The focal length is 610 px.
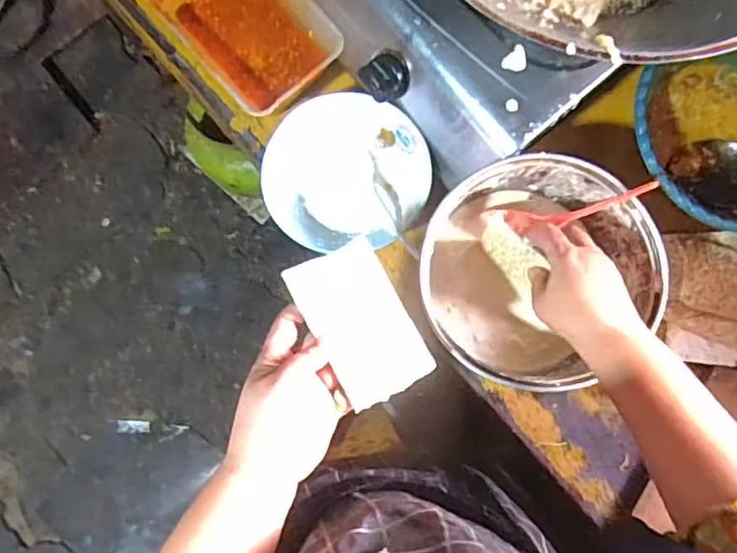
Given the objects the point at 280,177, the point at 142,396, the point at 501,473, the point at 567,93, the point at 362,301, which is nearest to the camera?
the point at 362,301

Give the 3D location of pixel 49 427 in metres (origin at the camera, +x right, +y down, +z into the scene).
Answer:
(-0.645, 0.305, 1.245)

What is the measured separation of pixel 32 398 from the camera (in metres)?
1.244

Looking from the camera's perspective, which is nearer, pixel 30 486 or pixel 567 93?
pixel 567 93

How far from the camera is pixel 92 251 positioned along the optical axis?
4.266 ft

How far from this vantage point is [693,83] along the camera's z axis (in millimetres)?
643

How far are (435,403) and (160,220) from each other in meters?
0.756

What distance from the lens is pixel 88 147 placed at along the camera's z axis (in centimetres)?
133.1

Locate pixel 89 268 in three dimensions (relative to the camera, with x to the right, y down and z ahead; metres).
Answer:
(-0.591, -0.017, 1.301)

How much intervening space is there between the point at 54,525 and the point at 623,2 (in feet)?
4.317

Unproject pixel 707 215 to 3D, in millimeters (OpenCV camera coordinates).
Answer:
(319, -58, 572)

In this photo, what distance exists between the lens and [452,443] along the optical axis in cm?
86.4

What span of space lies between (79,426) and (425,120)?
1.034m

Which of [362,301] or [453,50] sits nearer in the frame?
[362,301]

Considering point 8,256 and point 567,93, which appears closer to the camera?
point 567,93

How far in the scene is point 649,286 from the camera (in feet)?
1.757

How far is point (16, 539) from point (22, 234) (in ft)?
2.010

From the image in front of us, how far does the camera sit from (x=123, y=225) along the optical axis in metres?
1.301

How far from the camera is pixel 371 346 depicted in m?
0.459

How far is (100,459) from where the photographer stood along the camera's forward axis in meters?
1.249

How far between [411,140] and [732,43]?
0.277m

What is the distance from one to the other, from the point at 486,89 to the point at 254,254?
839 mm

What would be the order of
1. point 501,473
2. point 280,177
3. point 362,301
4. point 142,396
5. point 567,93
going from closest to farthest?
point 362,301, point 567,93, point 280,177, point 501,473, point 142,396
